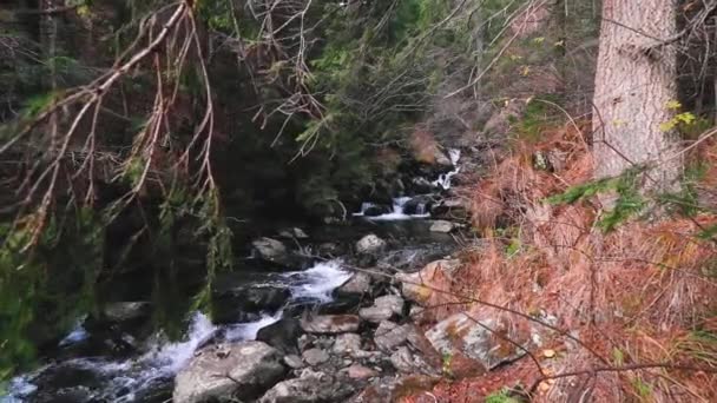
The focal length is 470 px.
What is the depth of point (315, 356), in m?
5.500
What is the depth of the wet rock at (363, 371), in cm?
505.1
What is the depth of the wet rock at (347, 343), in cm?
572.9
